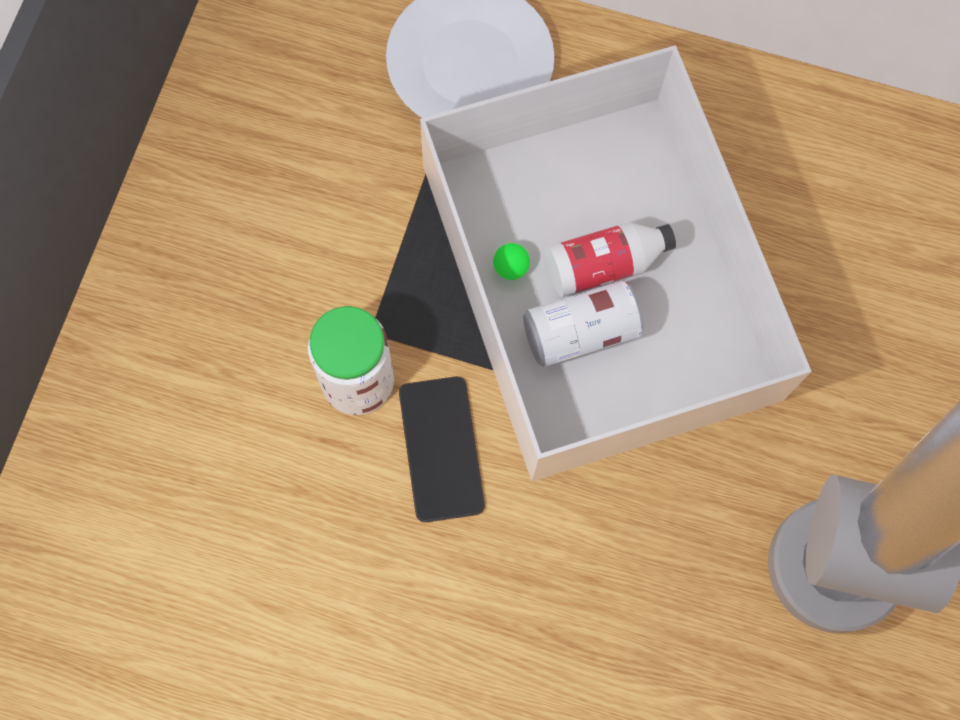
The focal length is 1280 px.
- What's the camera's distance to the ball located at x=511, y=261? Measure in m. Round it. Tell me briefly.
- I'd say 1.4 m.
- Report the point-to-point distance between the ball located at x=511, y=261 and the bottle located at x=606, y=256. Measure in m. Round it. Tell me briefly.
- Roughly 0.1 m.
- How far does the plate located at x=466, y=52 sit from the phone located at x=441, y=449? Measure in m. Round it. Tell me briefly.
- approx 0.5 m
- In this picture, how far from the camera is the plate located at x=466, y=52? Measure in m. Round it. Tell me briefly.
- 1.6 m or so.
